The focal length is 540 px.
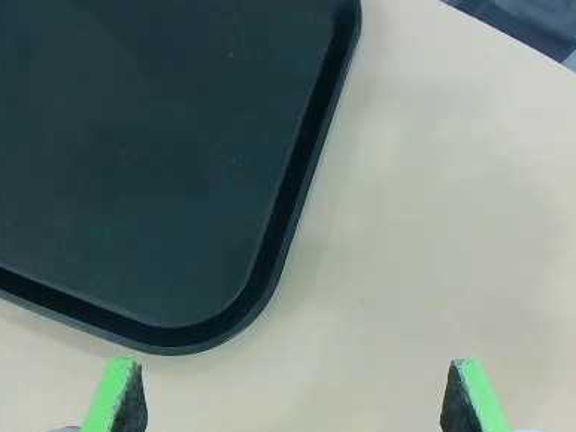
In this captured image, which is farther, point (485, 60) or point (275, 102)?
point (485, 60)

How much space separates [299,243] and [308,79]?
0.10 meters

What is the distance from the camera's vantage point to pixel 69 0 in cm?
29.6

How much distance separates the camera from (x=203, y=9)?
1.016ft

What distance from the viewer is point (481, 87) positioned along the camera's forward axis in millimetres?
340

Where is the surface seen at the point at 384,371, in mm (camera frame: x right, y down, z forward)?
(56, 91, 304)

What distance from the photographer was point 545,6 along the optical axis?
0.92 m

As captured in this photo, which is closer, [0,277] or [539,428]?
[0,277]

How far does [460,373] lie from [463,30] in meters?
0.29

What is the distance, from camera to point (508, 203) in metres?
0.33

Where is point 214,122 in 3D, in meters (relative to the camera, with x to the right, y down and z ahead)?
(-0.042, -0.053, 0.302)

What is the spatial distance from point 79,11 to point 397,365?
28.7 cm

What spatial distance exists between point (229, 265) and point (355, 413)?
0.371ft

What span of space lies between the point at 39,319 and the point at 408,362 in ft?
0.70

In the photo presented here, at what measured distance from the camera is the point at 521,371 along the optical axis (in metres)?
0.32

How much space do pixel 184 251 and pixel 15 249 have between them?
0.10m

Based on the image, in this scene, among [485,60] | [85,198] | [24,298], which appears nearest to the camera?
[24,298]

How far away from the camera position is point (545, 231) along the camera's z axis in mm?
335

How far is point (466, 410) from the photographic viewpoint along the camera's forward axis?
0.11m

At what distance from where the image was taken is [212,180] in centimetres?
29.7

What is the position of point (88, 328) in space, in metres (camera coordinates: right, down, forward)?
(-0.104, 0.058, 0.264)

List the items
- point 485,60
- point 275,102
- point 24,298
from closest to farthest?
point 24,298 < point 275,102 < point 485,60
